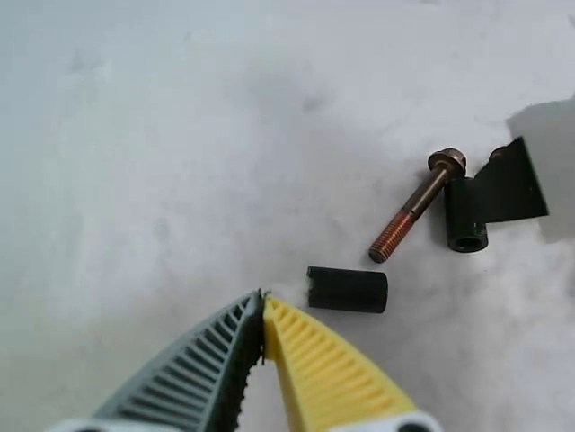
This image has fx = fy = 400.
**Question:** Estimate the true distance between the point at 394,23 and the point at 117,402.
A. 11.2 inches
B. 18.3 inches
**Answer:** A. 11.2 inches

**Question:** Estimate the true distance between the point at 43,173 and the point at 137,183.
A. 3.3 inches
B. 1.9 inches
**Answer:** B. 1.9 inches

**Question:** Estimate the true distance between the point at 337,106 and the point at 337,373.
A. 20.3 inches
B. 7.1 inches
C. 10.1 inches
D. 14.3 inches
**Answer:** B. 7.1 inches

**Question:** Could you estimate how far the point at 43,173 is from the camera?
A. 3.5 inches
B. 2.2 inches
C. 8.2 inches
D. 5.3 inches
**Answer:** C. 8.2 inches

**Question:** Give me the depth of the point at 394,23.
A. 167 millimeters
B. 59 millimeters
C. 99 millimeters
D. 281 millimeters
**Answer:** D. 281 millimeters

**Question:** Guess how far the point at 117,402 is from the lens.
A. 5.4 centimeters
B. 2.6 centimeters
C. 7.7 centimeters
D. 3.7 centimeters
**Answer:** C. 7.7 centimeters

